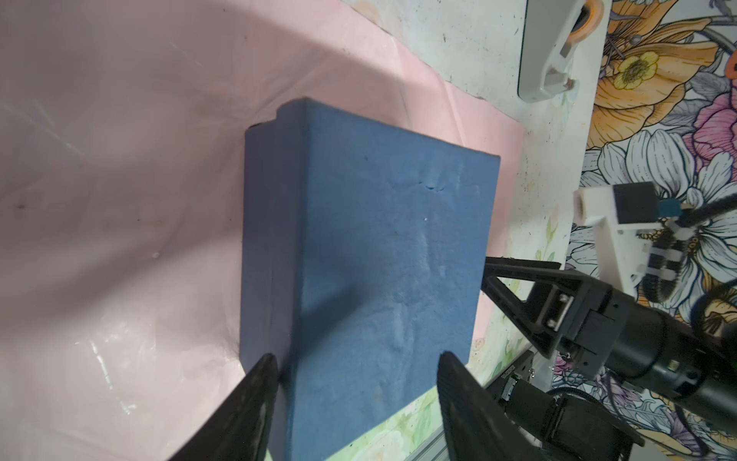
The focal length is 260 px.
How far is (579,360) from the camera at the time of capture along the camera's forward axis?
0.198m

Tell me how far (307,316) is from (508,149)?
1.072 feet

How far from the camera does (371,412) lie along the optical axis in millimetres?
120

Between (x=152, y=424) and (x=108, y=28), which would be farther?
(x=152, y=424)

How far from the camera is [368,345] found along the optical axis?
0.372 feet

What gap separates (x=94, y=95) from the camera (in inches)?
4.06

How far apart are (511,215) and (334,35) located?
1.034 feet

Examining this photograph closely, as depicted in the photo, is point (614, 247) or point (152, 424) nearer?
point (152, 424)

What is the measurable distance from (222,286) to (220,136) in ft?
0.245

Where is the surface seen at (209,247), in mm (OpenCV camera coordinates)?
(-79, 13, 137)

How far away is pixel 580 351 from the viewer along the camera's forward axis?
0.655ft

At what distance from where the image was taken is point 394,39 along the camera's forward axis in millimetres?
189

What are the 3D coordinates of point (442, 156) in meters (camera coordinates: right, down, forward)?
(0.040, -0.029, 0.124)

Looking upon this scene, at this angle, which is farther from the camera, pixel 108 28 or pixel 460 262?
pixel 460 262

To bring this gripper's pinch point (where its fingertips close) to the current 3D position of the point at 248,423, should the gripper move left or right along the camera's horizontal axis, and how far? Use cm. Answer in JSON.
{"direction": "left", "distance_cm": 3.0}

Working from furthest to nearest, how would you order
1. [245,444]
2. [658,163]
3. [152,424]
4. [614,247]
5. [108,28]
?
[658,163]
[614,247]
[152,424]
[108,28]
[245,444]

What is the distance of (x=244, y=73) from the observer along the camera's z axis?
0.134 meters

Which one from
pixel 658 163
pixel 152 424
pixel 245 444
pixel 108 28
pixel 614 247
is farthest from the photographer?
pixel 658 163

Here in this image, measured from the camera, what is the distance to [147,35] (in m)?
0.110

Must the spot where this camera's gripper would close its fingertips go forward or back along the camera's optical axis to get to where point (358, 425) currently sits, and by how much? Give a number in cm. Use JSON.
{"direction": "forward", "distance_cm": 2.2}

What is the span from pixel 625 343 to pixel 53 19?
37.2 cm

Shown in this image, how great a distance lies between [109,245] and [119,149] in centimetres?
3.9

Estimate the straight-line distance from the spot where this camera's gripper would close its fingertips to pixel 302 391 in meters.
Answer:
0.021

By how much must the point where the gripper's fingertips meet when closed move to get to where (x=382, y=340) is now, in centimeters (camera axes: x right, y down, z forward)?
(1.2, 0.0, 2.5)

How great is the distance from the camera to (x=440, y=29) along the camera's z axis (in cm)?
21.5

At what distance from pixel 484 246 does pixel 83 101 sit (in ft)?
0.676

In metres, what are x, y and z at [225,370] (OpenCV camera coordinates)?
(-0.079, 0.082, 0.152)
